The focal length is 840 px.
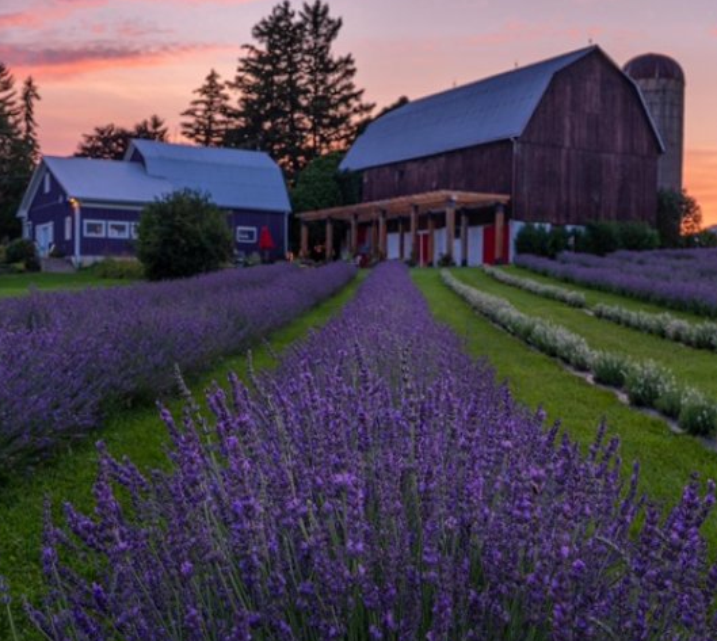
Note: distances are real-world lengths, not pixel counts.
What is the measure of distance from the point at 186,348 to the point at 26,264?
97.5 ft

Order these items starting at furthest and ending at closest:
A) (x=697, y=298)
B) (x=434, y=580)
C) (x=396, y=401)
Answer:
(x=697, y=298) > (x=396, y=401) > (x=434, y=580)

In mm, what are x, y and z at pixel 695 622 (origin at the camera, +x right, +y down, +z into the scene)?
(780, 698, 1920)

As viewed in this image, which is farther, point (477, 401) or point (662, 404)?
point (662, 404)

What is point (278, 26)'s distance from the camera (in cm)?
6682

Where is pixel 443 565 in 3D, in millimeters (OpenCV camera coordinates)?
(188, 540, 1836)

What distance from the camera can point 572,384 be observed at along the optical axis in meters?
8.73

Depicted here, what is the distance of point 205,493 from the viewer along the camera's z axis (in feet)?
7.76

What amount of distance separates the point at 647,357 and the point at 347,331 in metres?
5.51

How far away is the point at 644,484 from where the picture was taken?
496 centimetres

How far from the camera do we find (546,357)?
1067cm

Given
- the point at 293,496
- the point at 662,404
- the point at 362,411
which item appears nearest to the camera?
the point at 293,496

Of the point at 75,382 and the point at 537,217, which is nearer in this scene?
the point at 75,382

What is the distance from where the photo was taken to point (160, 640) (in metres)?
2.18

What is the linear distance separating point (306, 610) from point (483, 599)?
44 centimetres

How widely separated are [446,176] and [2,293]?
22893mm

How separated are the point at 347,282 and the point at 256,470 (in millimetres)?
23367

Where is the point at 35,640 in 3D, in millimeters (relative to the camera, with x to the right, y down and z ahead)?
(-1269, 1259, 3297)

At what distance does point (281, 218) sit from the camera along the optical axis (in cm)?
4548

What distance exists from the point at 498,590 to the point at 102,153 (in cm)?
6385

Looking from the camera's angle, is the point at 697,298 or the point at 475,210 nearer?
the point at 697,298

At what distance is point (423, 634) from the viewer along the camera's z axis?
211cm

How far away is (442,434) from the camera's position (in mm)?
3305
